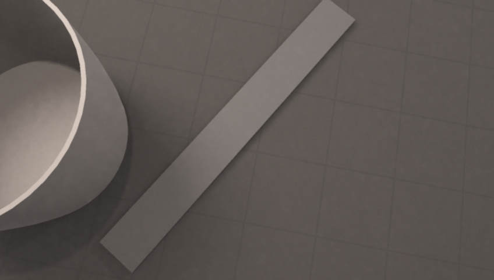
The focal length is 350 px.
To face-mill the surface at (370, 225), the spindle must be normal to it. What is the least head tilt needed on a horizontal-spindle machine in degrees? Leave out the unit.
90
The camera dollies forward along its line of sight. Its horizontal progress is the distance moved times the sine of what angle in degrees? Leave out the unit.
12
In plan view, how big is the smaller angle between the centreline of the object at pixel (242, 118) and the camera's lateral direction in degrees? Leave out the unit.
49
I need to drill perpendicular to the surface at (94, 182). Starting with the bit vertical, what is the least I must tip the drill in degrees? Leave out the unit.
85
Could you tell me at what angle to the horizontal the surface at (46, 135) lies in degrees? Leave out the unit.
0
